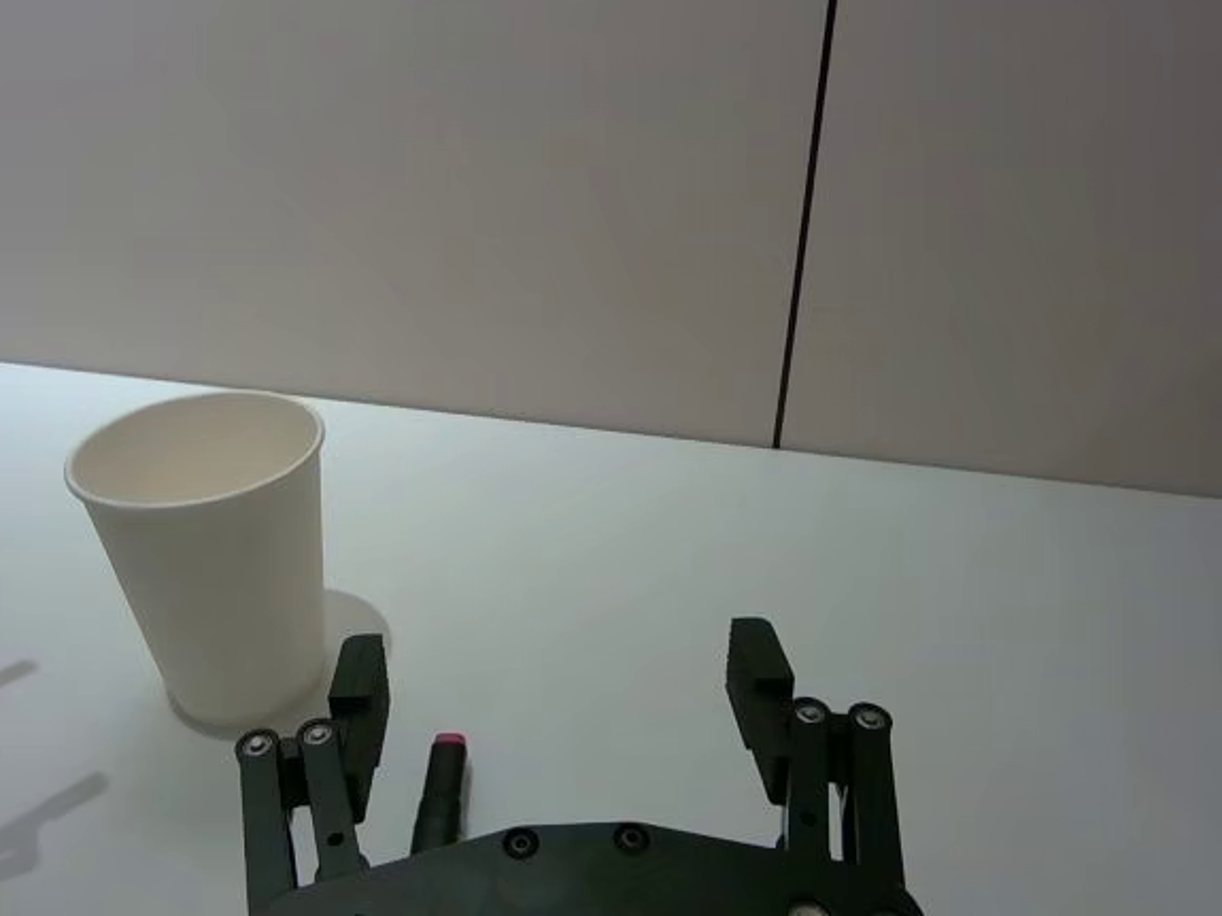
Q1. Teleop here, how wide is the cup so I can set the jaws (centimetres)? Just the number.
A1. 7

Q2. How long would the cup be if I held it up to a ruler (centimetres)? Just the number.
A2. 13

